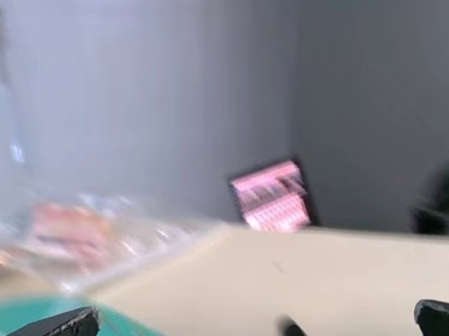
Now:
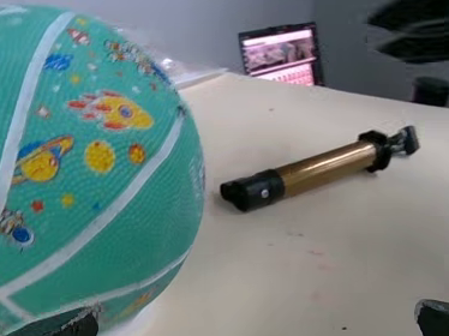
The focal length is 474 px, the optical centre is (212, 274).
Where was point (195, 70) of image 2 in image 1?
[193, 229]
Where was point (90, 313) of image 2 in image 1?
on the gripper
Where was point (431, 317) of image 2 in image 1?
on the gripper
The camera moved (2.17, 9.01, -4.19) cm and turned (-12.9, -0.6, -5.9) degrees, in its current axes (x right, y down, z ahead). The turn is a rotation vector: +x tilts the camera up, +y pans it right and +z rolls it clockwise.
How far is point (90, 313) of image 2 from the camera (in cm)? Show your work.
In image 1: it moves with the camera, so can't triangulate
Depth by eye ≈ 9.5 cm
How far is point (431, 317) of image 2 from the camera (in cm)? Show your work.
In image 1: it moves with the camera, so can't triangulate
Depth by eye ≈ 9.7 cm
